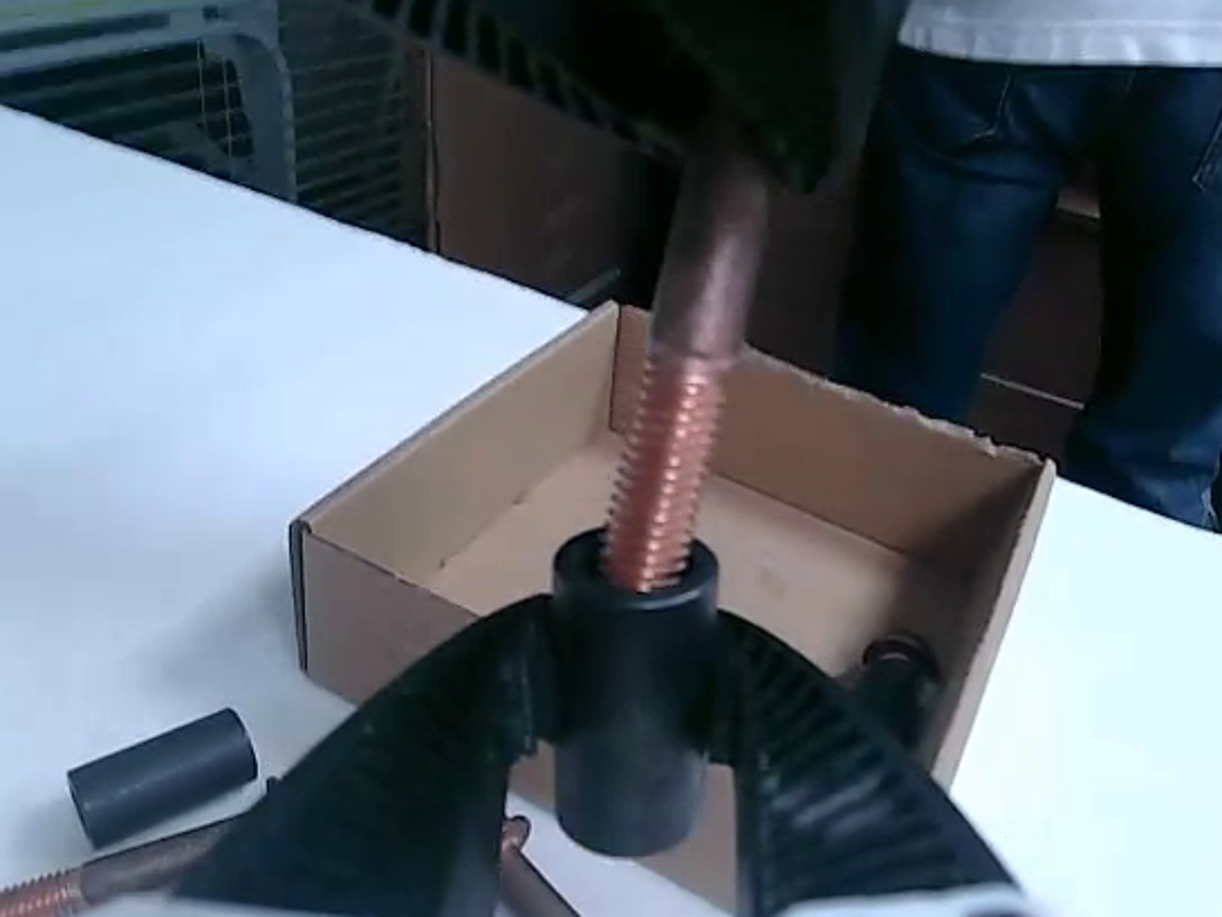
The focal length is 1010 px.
Query: The loose black sleeve or the cardboard box, farther from camera?
Result: the cardboard box
Query: gripper aperture needed for the loose black sleeve?
Result: ~18 mm
